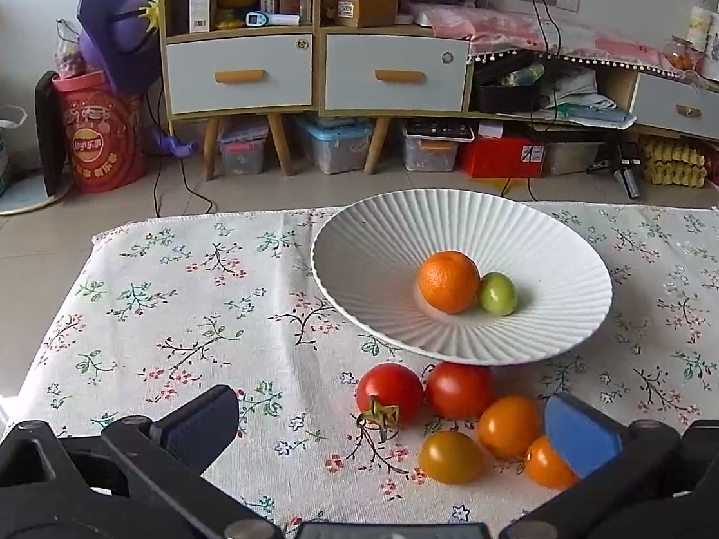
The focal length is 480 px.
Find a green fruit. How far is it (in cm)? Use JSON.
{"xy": [497, 293], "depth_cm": 31.7}
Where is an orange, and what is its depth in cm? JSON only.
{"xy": [450, 280], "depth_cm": 31.3}
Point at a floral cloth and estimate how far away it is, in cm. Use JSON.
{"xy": [180, 319], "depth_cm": 31.7}
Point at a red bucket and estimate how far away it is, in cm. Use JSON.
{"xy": [97, 130], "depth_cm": 105.1}
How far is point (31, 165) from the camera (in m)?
1.198
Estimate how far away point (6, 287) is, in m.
0.816
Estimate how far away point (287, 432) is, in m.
0.252
